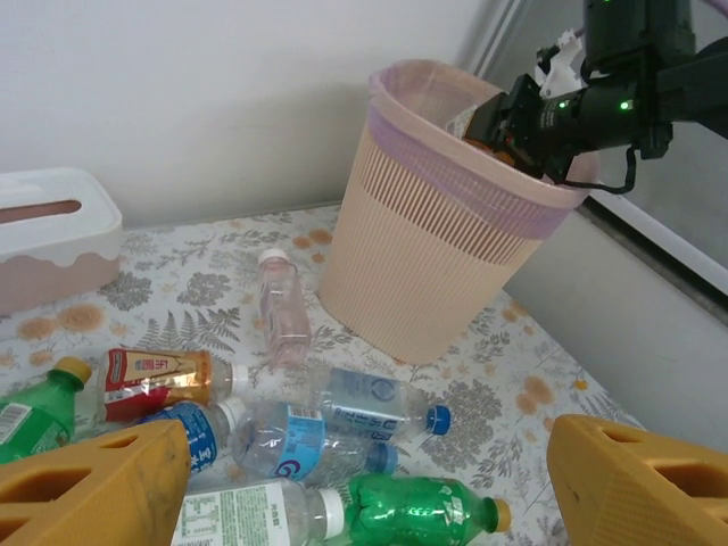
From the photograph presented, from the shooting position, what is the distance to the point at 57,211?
478mm

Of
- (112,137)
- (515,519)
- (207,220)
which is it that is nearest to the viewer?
(515,519)

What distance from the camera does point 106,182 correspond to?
583 mm

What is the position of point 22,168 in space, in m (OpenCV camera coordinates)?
(-0.388, -0.120, 0.511)

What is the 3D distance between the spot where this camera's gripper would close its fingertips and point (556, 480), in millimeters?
39

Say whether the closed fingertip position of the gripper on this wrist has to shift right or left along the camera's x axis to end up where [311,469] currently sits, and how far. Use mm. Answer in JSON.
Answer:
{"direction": "left", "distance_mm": 45}

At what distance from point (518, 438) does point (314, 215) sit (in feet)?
1.520

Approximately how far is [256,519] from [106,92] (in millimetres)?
480

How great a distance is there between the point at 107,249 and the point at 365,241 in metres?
0.283

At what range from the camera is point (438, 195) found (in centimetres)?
43.2

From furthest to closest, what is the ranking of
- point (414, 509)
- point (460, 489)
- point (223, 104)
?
1. point (223, 104)
2. point (460, 489)
3. point (414, 509)

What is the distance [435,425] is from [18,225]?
47.5 cm

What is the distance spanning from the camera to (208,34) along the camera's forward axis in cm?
53.2

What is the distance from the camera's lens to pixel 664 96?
0.322 metres

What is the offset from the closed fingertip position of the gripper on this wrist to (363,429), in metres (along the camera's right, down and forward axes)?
(0.003, 0.127, 0.369)

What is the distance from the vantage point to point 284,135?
71.1 cm

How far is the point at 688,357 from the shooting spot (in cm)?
71.5

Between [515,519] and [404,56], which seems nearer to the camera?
[515,519]

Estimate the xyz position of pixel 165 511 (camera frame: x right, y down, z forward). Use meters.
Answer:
(-0.037, 0.046, 0.085)

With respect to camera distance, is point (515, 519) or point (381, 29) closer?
point (515, 519)

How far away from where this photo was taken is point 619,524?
69mm

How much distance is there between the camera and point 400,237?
48.1cm

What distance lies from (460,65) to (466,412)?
0.624 meters

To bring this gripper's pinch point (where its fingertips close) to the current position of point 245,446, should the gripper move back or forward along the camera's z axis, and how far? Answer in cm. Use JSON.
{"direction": "forward", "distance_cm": 29.8}

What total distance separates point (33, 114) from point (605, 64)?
565 mm

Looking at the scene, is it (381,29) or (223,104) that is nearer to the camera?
(223,104)

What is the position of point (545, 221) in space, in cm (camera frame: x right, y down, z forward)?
(17.5, -4.9, 41.9)
